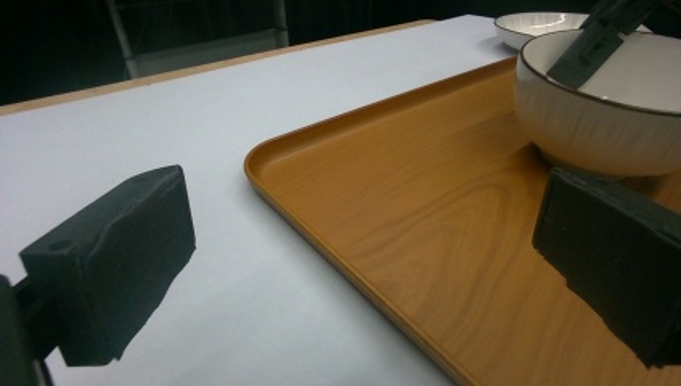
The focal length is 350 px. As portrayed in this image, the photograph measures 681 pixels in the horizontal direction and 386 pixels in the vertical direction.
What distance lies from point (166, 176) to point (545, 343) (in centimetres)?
14.4

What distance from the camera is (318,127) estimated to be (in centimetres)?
26.2

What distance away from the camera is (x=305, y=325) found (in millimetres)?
142

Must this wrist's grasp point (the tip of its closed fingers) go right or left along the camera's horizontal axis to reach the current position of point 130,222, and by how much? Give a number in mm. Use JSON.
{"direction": "left", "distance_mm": 43}

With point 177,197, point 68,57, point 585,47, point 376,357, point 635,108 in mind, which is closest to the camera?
point 177,197

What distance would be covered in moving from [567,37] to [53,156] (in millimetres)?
385

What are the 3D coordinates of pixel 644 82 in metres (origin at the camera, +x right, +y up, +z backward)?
(0.214, 0.078, -0.243)

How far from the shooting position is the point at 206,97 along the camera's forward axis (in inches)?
13.63

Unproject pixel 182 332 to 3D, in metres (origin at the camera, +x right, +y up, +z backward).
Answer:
(-0.064, -0.056, -0.141)

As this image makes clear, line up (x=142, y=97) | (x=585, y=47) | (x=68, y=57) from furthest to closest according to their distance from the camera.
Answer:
(x=68, y=57) > (x=142, y=97) > (x=585, y=47)

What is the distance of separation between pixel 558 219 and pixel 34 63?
6.019ft

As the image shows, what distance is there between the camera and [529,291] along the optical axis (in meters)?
0.152

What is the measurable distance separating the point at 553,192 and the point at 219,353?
0.126 m

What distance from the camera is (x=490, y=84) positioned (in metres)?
0.360

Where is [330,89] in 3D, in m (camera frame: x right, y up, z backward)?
(-0.011, 0.108, -0.363)

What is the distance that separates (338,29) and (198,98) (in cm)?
145.8

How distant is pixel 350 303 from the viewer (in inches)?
5.93

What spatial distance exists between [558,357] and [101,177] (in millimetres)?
271

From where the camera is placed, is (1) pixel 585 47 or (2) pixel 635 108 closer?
(2) pixel 635 108

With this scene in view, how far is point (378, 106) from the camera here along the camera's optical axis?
0.959 feet

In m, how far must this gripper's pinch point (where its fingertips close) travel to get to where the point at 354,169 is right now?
0.126

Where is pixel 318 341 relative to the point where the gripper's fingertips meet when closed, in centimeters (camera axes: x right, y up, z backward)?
(-1.3, -6.3, -2.9)

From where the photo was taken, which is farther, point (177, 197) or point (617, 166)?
point (617, 166)

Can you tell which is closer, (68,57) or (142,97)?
(142,97)

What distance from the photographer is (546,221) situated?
0.253 ft

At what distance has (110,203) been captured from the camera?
0.216ft

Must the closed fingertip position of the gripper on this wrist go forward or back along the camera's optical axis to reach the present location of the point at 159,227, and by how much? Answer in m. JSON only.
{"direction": "back", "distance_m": 0.035}
